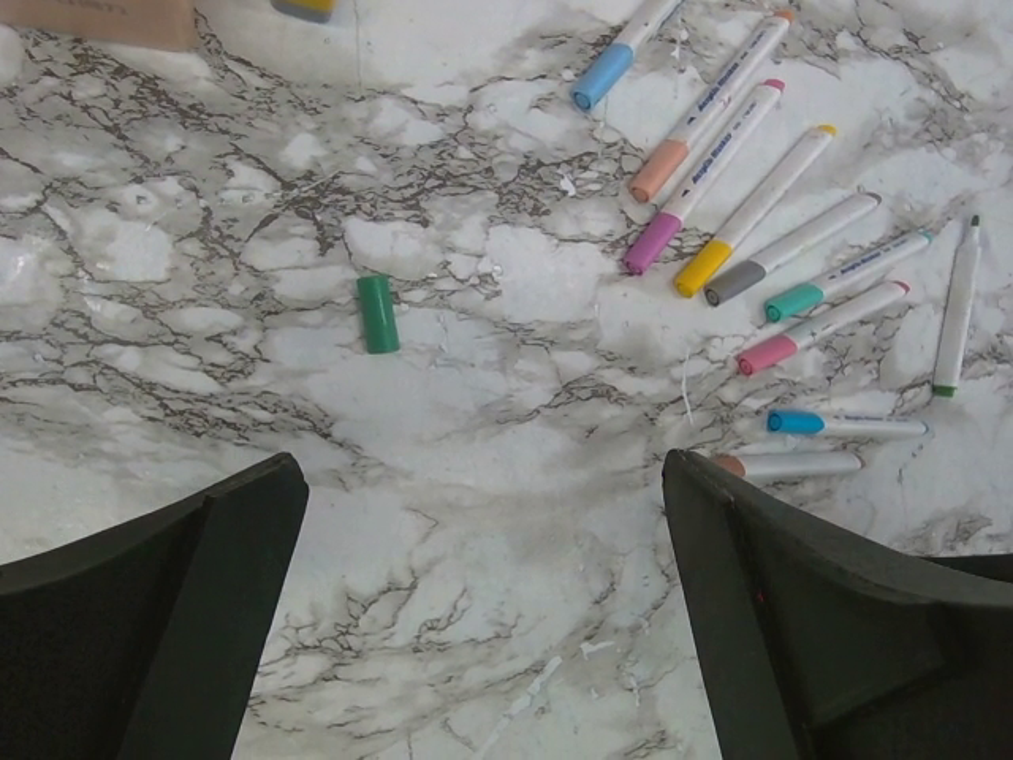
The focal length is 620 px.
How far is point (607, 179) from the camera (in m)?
0.28
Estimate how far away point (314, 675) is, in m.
0.26
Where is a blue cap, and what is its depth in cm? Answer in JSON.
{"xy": [613, 62], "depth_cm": 26.5}
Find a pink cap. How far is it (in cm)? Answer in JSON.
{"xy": [776, 349], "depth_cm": 32.2}
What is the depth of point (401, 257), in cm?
25.0
